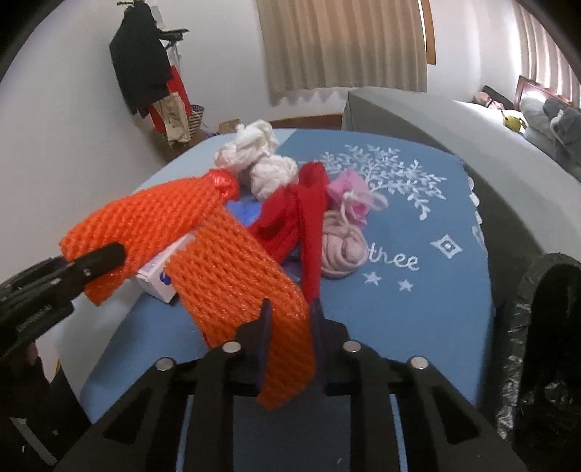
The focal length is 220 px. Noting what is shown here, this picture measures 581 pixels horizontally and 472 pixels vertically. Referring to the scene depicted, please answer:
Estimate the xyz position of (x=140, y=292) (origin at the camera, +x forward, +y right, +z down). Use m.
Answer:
(0.184, -0.152, 0.045)

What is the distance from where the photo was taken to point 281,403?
0.102 m

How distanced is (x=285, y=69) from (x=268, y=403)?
214.3 cm

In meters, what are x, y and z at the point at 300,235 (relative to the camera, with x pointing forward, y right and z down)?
(0.152, 0.006, -0.008)

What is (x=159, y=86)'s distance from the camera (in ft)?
2.627

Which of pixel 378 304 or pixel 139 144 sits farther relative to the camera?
pixel 139 144

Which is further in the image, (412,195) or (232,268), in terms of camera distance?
(412,195)

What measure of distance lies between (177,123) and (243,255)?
146.0 centimetres

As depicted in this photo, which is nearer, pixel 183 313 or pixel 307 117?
pixel 183 313

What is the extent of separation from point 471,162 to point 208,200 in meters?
0.637

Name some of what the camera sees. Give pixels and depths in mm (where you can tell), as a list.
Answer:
- small white box (159, 279): 148 mm
- pink pouch (349, 191)
- bag liner (544, 326)
- blue tablecloth (418, 313): 135 mm

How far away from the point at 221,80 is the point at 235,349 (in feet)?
7.355

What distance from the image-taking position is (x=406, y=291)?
0.492 feet

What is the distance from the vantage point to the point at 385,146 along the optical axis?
33.3 centimetres

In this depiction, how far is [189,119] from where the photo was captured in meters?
1.287

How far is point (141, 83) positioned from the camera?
72.0 cm

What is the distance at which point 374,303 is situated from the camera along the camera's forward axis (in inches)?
5.84

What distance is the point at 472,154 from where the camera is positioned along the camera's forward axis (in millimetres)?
436
